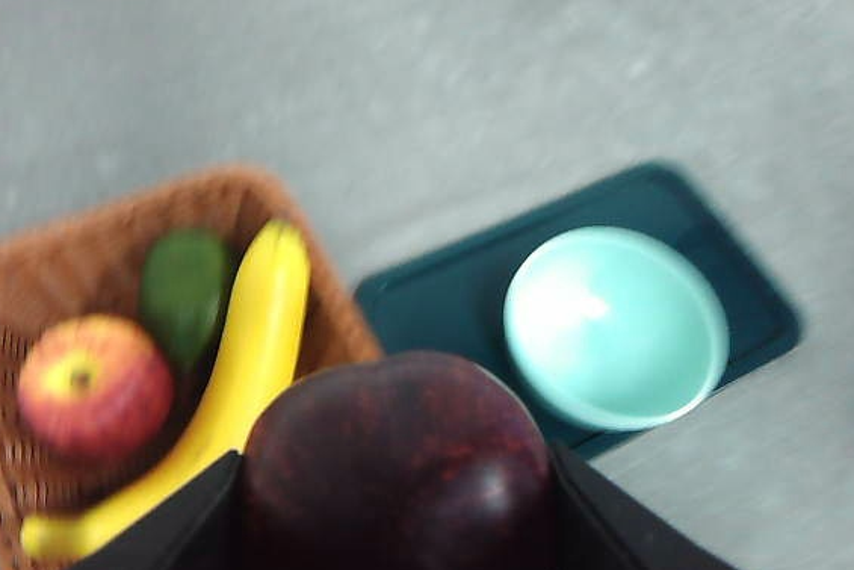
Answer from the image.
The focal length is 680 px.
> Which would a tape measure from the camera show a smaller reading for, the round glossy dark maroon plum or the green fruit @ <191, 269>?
the round glossy dark maroon plum
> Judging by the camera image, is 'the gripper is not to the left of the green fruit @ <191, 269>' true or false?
true
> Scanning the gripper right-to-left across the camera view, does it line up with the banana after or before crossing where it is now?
after
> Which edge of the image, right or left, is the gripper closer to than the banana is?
right
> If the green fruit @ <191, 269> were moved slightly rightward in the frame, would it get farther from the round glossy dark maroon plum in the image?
no
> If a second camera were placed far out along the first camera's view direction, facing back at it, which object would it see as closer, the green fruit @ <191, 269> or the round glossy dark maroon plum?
the green fruit
